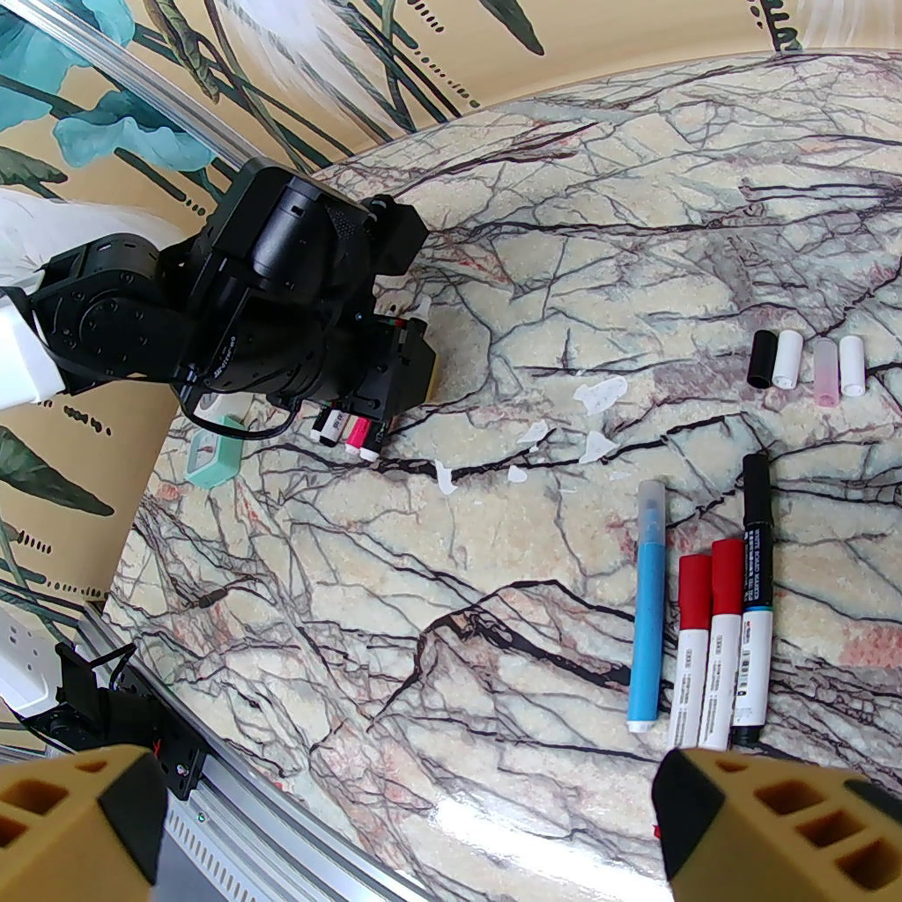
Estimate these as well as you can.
**Which side of the blue pen seen at (652, 493), left or right as the camera sees it, would you poke so that it slides closer to the white cap seen at (789, 349)?**
left

**Suppose someone exchanges the positions of the blue pen seen at (652, 493) and the white cap seen at (789, 349); where would the white cap seen at (789, 349) sit relative to the blue pen seen at (652, 493) in the photo, right or left?**
left

**Would the black pen seen at (754, 671) survive a crop that discards the left half of the image?**
yes

**If you cropped rows off the top of the photo one at a time, which of the blue pen seen at (652, 493) or the white cap seen at (789, 349) would disappear first?**
the white cap

